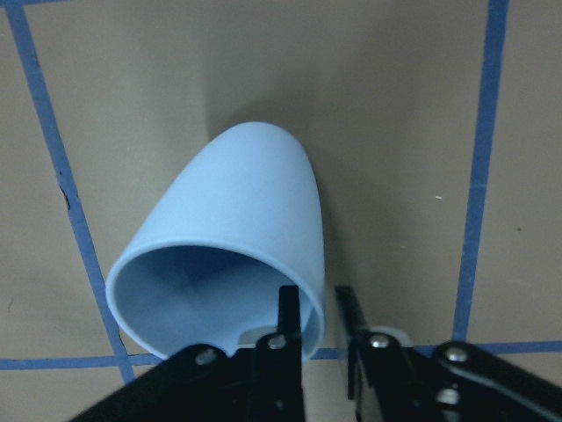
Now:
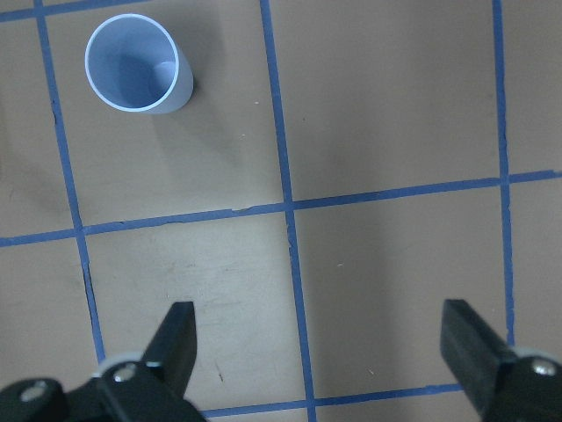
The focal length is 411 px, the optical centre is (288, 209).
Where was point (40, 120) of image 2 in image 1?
[41, 201]
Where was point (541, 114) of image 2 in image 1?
out of view
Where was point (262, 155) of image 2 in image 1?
[429, 277]
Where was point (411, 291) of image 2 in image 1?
out of view
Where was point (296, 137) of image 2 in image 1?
[496, 255]
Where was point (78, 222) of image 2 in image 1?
[120, 348]
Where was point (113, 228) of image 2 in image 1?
hidden
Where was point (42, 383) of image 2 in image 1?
on the gripper
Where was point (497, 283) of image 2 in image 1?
out of view
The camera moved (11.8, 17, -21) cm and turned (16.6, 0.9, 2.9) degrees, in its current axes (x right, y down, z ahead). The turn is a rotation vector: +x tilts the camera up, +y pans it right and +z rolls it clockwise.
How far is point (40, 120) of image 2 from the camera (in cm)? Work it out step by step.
Same point in image 1: (41, 201)
Lens distortion: small
Without the rotation = (41, 201) rotated by (-16.6, -0.9, -2.9) degrees = (24, 337)
Shift in y = 337 - 120 = 217 px
Pixels from centre = 337 - 209 = 128 px
Depth = (focal length * move down - pixels from centre * move ahead) / shift = (411 * 17 - 128 * (-21)) / 217 = (6987 - (-2688)) / 217 = 9675 / 217 = 44.6 cm
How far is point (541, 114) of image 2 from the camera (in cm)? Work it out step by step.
Same point in image 1: out of view, so can't triangulate
Estimated depth: about 43.8 cm
